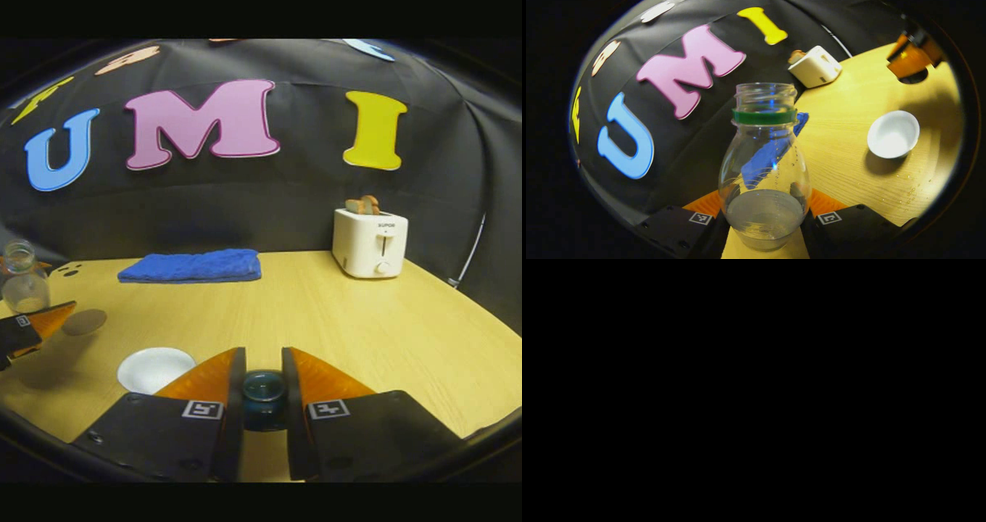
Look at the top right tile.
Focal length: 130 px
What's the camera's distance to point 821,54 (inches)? 16.4 in from the camera.
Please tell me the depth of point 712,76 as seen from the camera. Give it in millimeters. The depth is 444 mm.
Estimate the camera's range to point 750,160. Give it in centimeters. Looks like 7.6 cm.
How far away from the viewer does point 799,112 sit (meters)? I'd say 0.558 m.
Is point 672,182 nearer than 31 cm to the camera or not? No.
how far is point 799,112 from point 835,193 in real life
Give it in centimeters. Roughly 43.9 cm in a straight line.
